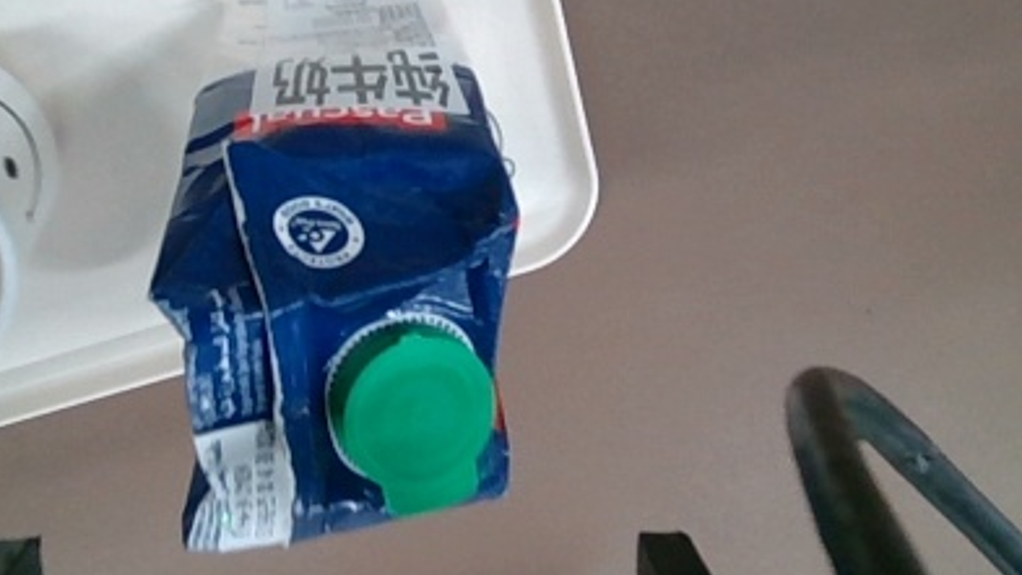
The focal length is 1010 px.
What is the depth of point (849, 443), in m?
0.109
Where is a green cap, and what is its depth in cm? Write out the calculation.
Pixel: (409, 422)
Edges: (394, 323), (434, 508)
Span in the image = √((434 − 394)² + (508 − 323)²) = 189 px
True span ≈ 3.5 cm
Distance = focal length × true span / span in the image = 1010 × 3.5 / 189 = 18.7 cm
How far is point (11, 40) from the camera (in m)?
0.353
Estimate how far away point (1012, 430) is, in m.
0.487
